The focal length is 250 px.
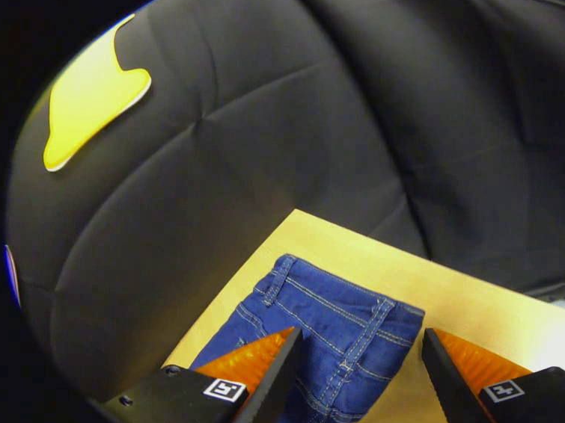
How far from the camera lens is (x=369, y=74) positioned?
1.152 feet

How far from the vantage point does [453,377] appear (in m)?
0.056

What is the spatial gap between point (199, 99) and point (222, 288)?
0.283m

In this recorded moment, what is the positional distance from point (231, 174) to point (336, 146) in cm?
18.7

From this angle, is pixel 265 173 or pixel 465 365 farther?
pixel 265 173

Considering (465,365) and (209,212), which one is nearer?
(465,365)

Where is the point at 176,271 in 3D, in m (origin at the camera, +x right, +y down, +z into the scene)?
(-0.144, 0.081, 0.285)

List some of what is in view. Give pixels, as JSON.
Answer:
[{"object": "jeans", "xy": [333, 325]}]

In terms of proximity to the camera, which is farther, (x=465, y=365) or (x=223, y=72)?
(x=223, y=72)

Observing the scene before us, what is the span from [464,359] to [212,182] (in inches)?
11.84

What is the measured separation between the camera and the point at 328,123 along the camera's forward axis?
0.353 m

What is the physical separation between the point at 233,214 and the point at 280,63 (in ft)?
0.786

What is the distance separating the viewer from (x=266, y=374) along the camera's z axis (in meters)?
0.083

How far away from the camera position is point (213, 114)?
260 mm

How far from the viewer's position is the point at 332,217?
43.2 centimetres

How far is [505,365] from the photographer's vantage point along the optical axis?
4.7cm

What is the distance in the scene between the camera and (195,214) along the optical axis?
285mm

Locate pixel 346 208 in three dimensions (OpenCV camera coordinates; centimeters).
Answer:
(12.0, -0.8, 44.5)
